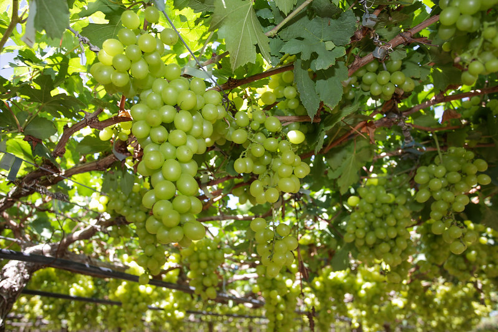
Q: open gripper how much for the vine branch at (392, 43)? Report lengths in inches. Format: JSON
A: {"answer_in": 0.5}
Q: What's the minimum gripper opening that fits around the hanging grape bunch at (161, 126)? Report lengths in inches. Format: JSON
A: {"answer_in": 5.0}
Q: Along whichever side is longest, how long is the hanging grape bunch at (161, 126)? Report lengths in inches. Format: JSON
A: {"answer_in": 12.7}
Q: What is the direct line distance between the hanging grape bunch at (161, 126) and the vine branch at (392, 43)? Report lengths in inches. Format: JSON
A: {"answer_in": 16.7}
